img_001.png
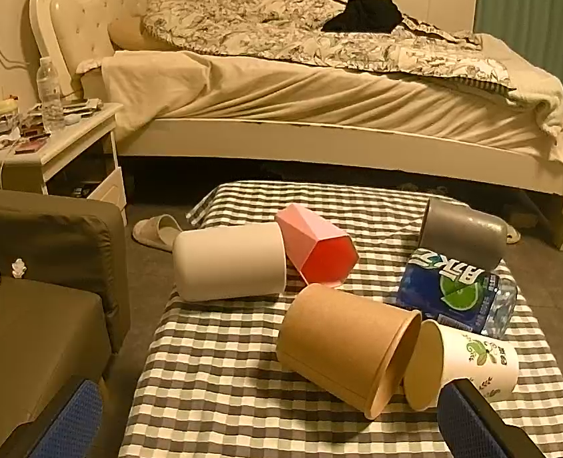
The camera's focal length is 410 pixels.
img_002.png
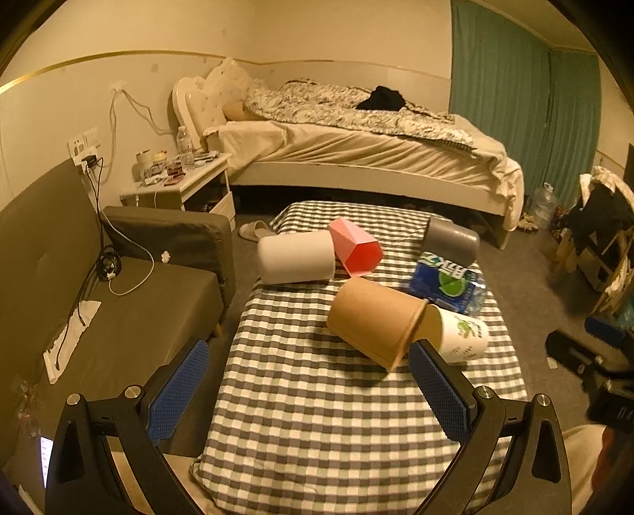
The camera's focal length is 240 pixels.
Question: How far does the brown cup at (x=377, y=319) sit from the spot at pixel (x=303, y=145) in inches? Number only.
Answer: 45.9

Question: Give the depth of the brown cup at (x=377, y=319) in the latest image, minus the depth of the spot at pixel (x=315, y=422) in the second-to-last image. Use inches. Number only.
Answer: -2.4

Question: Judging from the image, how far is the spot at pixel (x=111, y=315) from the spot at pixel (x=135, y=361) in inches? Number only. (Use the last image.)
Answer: 7.9

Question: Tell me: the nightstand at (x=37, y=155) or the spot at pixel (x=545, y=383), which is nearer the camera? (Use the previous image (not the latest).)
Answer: spot at pixel (x=545, y=383)

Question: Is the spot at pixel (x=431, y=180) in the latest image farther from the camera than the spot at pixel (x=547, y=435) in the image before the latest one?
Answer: yes

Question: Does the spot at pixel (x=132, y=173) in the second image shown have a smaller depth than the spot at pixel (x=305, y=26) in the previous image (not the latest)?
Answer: yes

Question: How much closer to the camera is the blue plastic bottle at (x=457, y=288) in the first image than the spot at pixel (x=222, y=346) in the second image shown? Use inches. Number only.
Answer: 18.8

